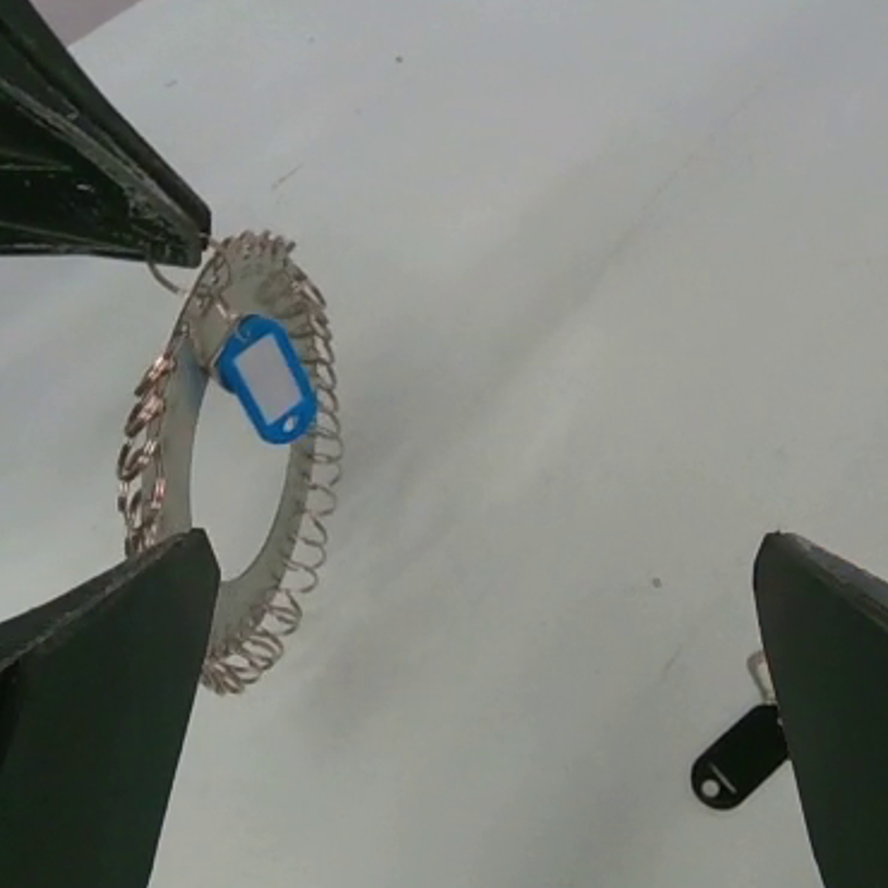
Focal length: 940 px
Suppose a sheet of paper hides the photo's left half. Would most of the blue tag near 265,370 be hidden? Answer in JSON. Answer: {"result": "yes"}
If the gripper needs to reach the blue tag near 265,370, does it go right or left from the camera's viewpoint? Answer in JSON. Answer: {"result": "left"}
